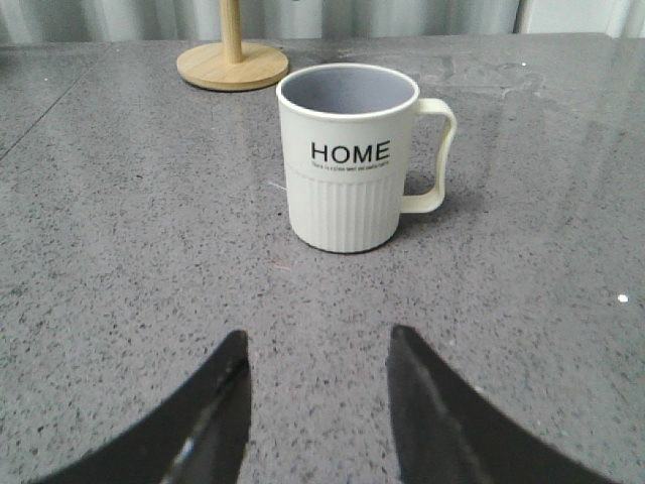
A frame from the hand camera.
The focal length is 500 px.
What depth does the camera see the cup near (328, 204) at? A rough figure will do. 296 mm.
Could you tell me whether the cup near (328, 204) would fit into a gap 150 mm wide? Yes.
